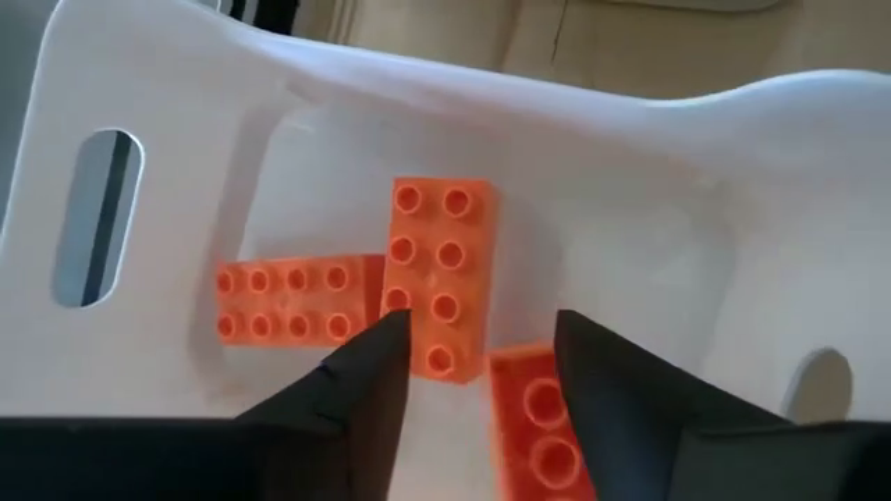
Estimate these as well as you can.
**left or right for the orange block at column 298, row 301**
left

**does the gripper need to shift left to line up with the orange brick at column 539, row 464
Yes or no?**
No.

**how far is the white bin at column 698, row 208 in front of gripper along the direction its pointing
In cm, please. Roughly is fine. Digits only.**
4

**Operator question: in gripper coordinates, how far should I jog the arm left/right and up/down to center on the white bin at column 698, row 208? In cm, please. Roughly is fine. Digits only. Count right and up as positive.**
(+7, +2)

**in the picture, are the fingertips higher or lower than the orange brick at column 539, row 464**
Higher.

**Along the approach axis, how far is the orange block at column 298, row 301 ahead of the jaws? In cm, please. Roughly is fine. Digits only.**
4

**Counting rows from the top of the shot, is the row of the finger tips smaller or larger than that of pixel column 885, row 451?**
Smaller.

